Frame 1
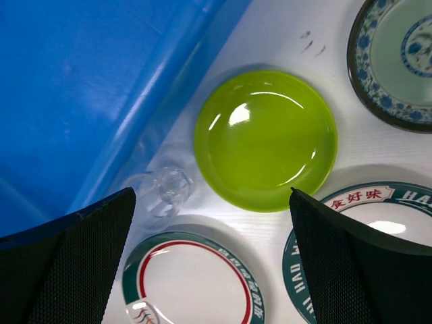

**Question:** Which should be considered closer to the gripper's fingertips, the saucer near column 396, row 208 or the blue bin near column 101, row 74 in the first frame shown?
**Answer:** saucer

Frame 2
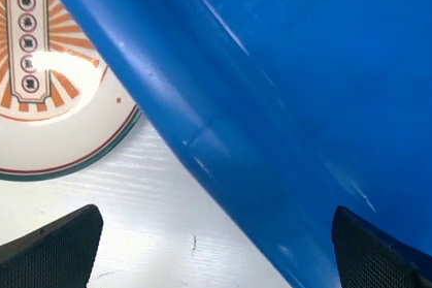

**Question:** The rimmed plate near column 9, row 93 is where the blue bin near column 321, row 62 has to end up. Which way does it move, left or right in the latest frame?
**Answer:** left

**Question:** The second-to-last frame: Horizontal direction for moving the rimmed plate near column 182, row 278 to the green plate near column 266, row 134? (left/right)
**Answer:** right

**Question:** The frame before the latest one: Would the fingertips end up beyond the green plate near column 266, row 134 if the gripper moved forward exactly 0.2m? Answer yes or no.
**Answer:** Yes.

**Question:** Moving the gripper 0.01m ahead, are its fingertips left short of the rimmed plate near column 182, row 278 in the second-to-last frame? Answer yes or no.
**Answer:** Yes.

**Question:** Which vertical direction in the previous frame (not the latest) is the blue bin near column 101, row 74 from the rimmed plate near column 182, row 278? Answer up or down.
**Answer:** up

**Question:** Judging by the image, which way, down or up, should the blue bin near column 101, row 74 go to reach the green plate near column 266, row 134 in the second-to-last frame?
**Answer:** down

